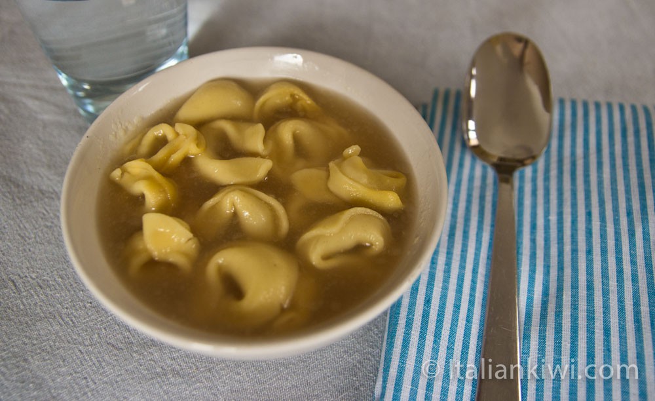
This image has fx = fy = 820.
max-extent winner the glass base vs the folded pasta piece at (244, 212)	the glass base
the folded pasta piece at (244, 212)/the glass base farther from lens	the glass base
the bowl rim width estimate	14 cm
